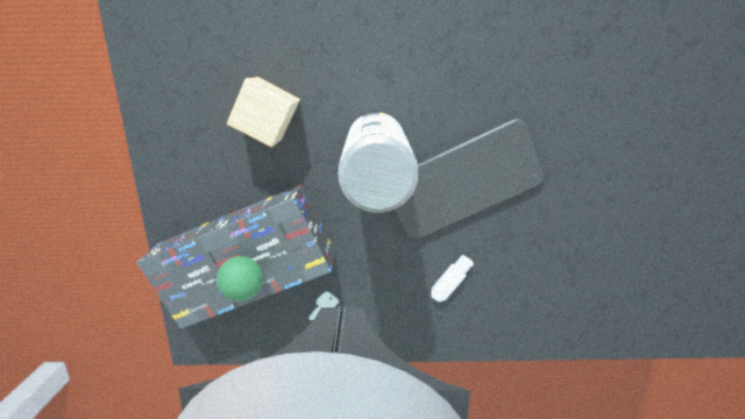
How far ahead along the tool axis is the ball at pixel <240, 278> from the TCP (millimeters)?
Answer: about 184 millimeters
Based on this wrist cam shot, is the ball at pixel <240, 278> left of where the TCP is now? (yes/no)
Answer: yes
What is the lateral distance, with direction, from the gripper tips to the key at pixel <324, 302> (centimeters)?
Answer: left 4.1 centimeters
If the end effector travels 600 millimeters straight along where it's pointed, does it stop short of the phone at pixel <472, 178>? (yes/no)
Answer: no
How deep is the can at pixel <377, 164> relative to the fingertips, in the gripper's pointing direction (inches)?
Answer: about 5.2 inches
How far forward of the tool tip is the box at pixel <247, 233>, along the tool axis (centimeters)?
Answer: about 22.1 centimeters
